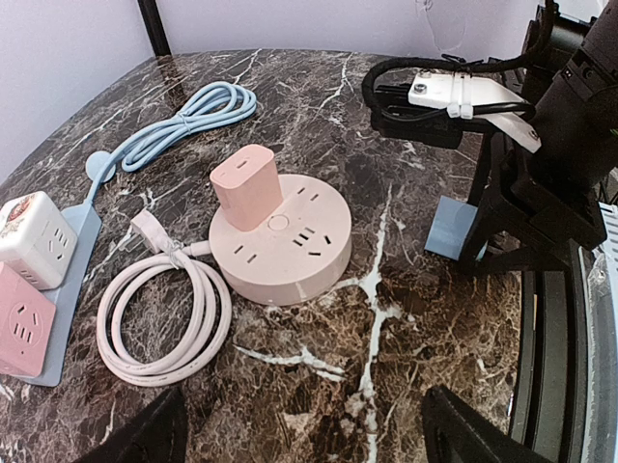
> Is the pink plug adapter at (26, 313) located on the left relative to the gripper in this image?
Yes.
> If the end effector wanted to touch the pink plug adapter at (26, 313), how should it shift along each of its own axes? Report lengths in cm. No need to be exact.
Left 19 cm / down 3 cm / forward 7 cm.
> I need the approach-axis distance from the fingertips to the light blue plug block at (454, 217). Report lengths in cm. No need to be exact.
Approx. 14 cm.
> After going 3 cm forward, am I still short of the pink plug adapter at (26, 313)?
Yes.
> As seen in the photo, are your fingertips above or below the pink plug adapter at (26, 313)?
Below.
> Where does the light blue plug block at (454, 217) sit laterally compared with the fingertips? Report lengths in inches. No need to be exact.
Right 4 in.
